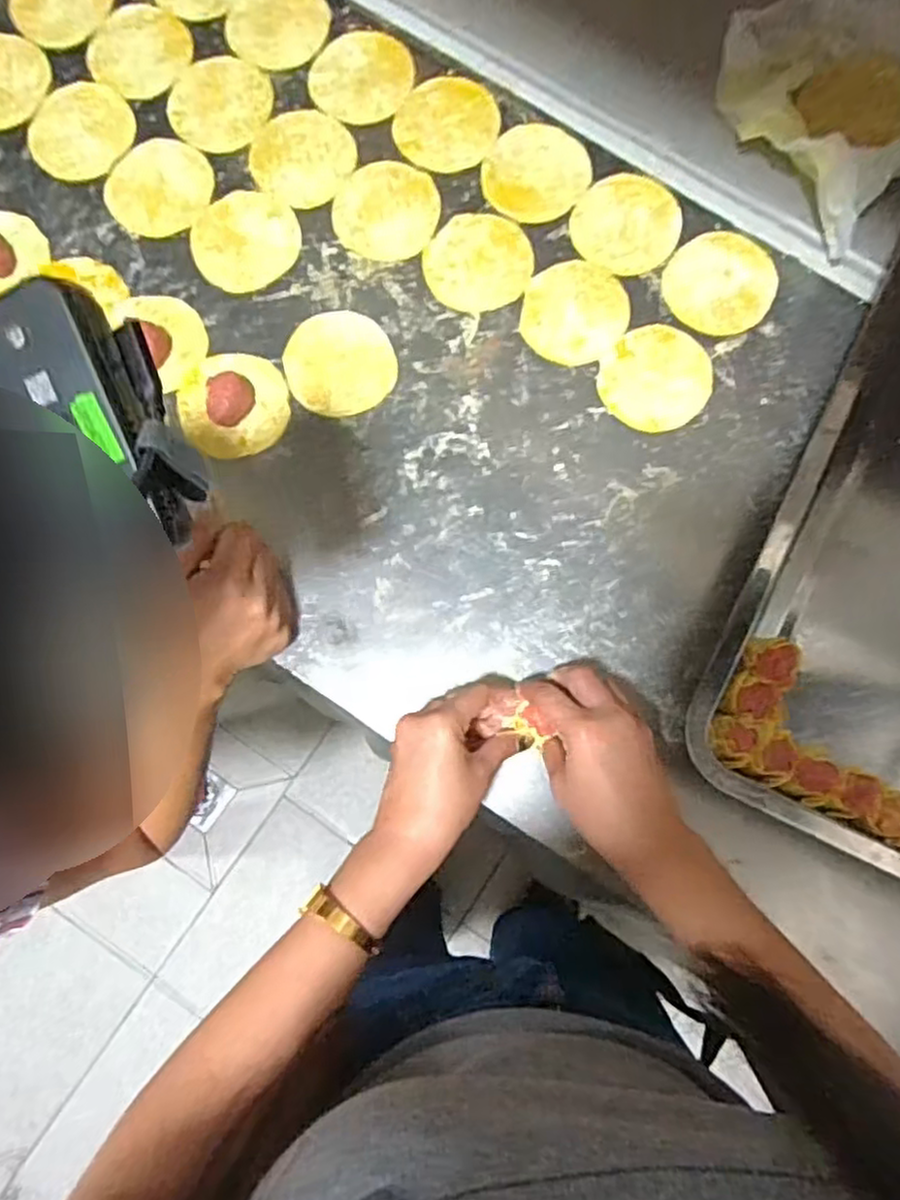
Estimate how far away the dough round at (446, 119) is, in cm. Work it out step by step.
Endpoints: (391, 125), (501, 125)
Actual size ≈ 8.9 cm
Size in pixels = 501 - 391 = 110 px
Focal length ≈ 710 px
Distance from the camera = focal length · actual size / size in pixels = 710 · 8.9 / 110 = 57.4 cm
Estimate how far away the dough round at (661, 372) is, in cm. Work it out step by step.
Endpoints: (595, 379), (713, 379)
Actual size ≈ 9.0 cm
Size in pixels = 713 - 595 = 118 px
Distance from the camera = focal length · actual size / size in pixels = 710 · 9.0 / 118 = 54.2 cm
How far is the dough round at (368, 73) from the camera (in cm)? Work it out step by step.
Endpoints: (307, 78), (415, 78)
Actual size ≈ 8.8 cm
Size in pixels = 415 - 307 = 108 px
Distance from the camera = focal length · actual size / size in pixels = 710 · 8.8 / 108 = 57.9 cm
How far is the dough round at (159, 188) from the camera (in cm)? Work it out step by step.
Endpoints: (103, 187), (215, 187)
Actual size ≈ 8.9 cm
Size in pixels = 215 - 103 = 112 px
Distance from the camera = focal length · actual size / size in pixels = 710 · 8.9 / 112 = 56.4 cm
